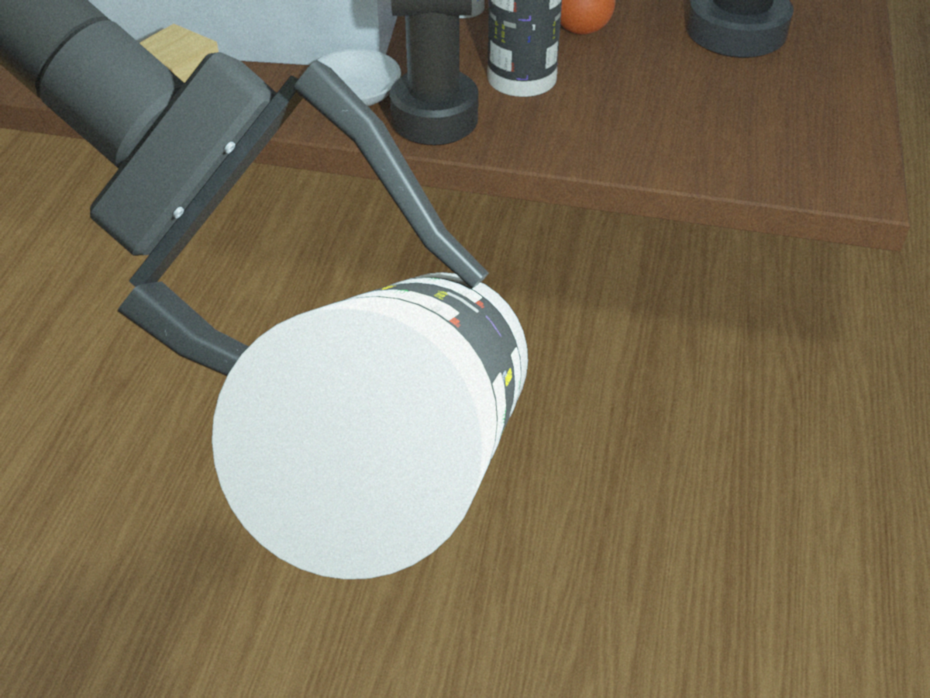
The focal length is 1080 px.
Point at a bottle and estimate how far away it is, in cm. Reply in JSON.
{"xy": [369, 423], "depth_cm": 29.7}
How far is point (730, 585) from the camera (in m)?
1.590
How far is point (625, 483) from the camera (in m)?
1.717
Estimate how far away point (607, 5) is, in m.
1.016
